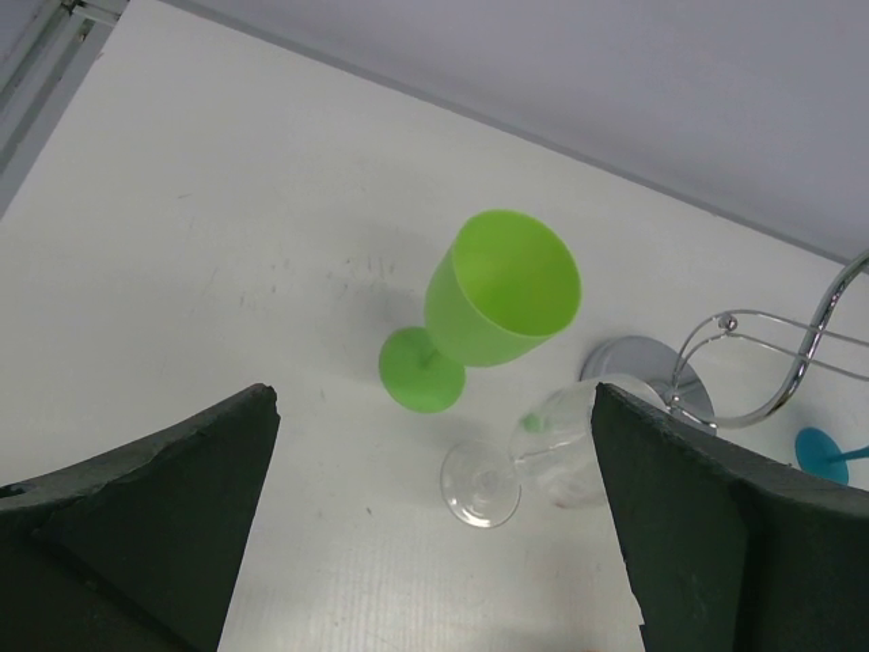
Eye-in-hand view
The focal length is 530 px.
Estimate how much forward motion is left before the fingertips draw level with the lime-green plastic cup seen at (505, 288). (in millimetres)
174 mm
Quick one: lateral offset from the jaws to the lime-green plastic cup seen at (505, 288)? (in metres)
0.046 m to the right
